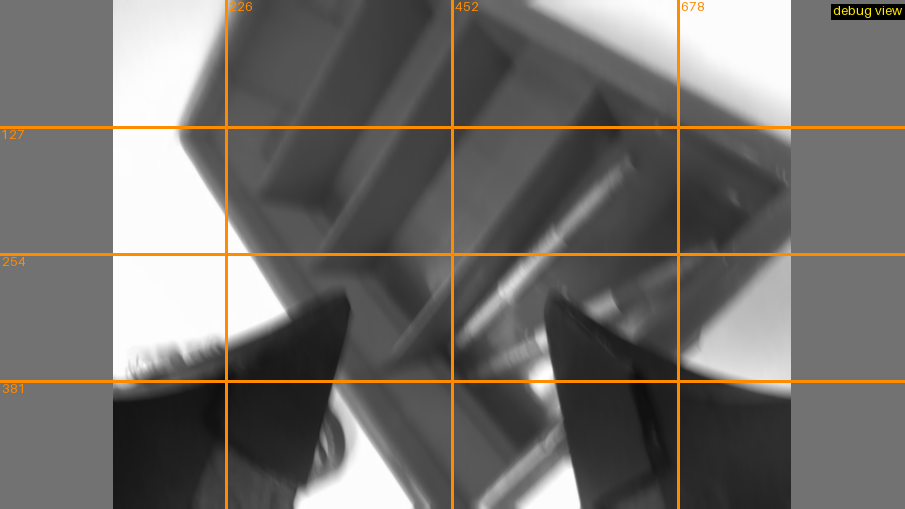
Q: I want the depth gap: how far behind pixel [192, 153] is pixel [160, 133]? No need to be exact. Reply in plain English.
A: 0.18 m behind.
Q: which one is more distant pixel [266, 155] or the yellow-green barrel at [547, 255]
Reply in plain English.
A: Pixel [266, 155] lies farther out.
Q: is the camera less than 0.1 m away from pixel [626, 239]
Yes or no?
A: No
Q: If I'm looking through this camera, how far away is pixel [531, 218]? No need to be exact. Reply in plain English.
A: Pixel [531, 218] sits about 0.22 m away.
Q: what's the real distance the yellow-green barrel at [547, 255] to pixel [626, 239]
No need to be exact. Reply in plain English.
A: Around 0.04 m, point to point.
